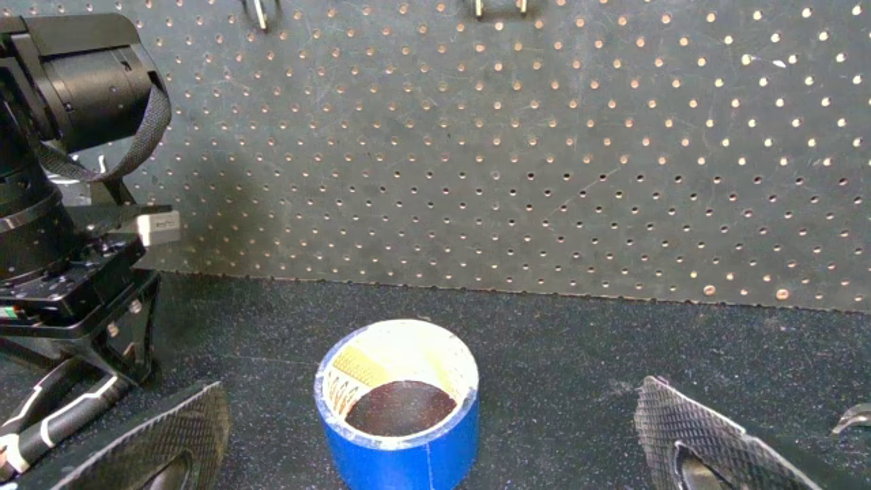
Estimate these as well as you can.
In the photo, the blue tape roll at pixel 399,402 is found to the left of the gripper.
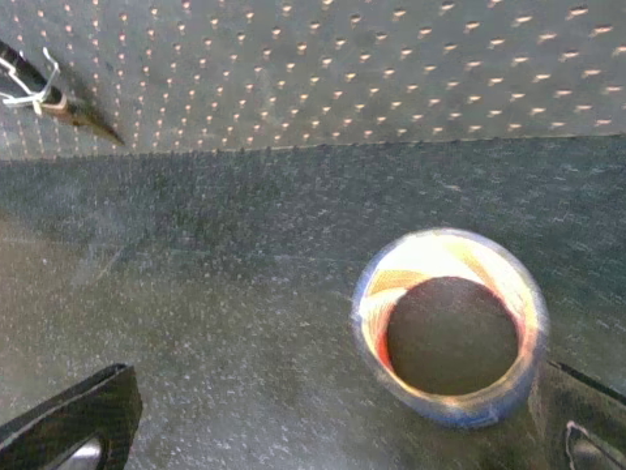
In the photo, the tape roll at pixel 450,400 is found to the right of the gripper.
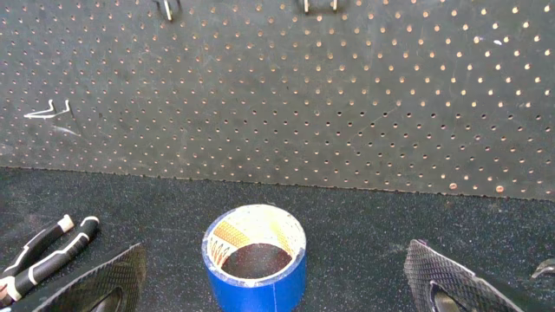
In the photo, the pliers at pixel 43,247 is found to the left of the gripper.
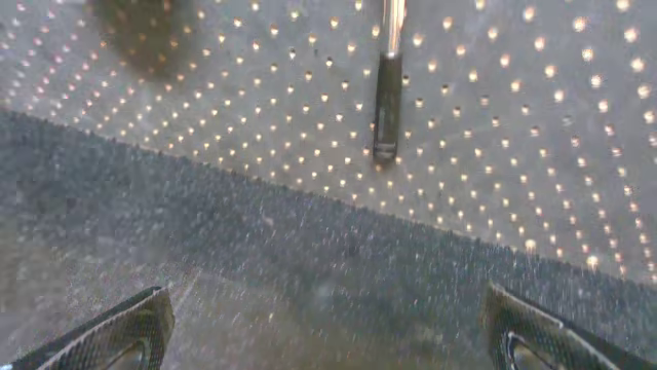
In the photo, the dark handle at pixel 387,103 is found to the right of the gripper.
